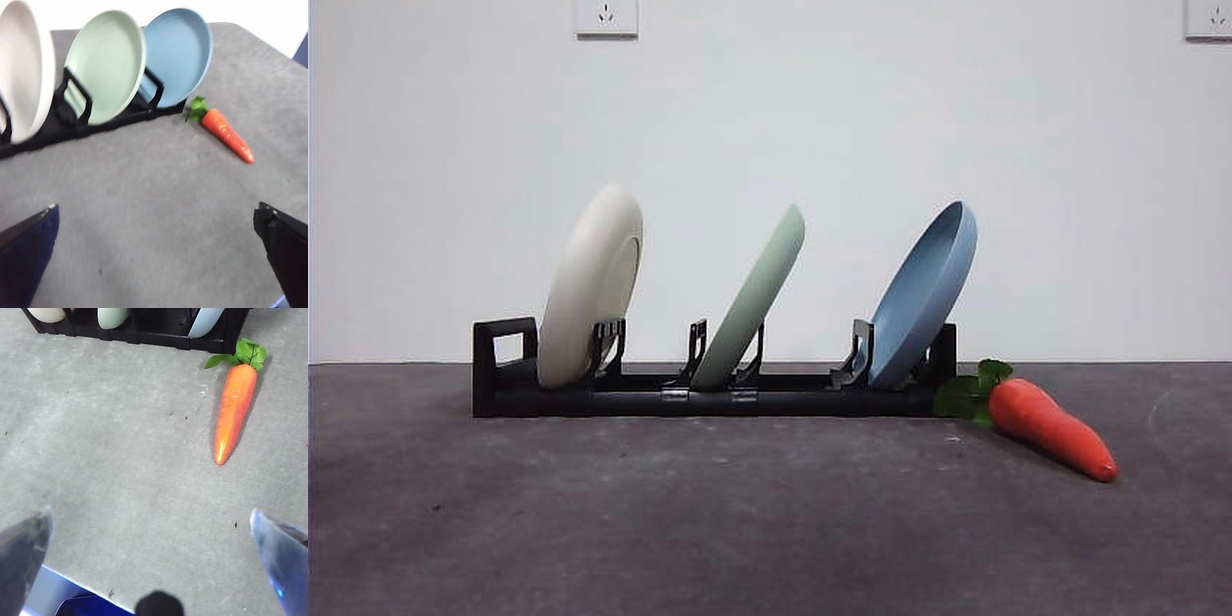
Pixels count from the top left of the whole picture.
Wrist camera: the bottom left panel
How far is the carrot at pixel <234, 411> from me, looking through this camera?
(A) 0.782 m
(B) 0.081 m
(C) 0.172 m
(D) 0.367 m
(D) 0.367 m
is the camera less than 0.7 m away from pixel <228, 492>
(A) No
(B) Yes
(B) Yes
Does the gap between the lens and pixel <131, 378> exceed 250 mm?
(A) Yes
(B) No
(A) Yes
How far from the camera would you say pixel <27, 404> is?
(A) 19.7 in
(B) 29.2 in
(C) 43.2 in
(A) 19.7 in
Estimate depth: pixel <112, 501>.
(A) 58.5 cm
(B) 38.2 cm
(B) 38.2 cm
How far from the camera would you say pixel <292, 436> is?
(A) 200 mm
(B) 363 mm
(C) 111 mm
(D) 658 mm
(B) 363 mm
